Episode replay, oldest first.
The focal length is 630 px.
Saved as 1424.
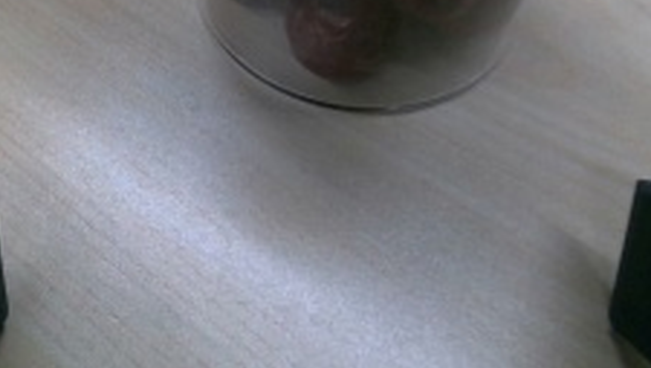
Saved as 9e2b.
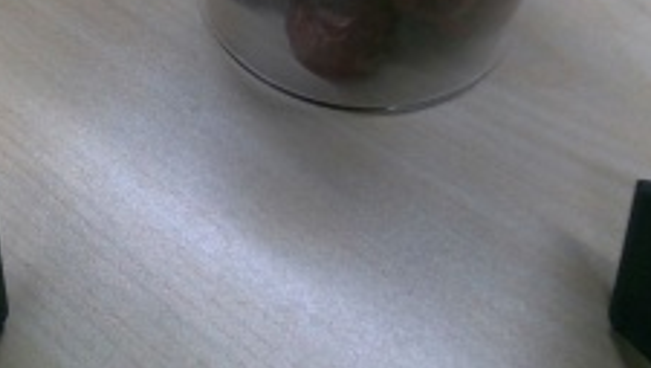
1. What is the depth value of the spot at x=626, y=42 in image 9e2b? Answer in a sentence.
It's 12.7 centimeters away.
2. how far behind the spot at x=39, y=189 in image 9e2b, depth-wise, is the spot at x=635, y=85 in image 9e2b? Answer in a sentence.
The gap is 2.2 centimeters.
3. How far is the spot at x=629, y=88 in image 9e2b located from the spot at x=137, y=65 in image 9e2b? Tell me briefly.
Around 9.1 centimeters.
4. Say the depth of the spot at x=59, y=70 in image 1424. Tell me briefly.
Depth: 11.2 centimeters.
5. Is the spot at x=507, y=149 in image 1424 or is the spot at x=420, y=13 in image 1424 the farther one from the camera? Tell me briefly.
Looks like the spot at x=507, y=149 in image 1424.
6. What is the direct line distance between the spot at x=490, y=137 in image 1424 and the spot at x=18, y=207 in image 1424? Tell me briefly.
8.2 centimeters or so.
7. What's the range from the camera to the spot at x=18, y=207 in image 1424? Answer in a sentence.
The camera is 10.0 centimeters from the spot at x=18, y=207 in image 1424.
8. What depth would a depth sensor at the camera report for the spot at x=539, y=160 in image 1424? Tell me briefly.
Roughly 11.4 centimeters.
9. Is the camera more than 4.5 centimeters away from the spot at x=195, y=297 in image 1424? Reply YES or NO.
YES.
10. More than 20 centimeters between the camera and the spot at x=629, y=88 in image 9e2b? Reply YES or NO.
NO.
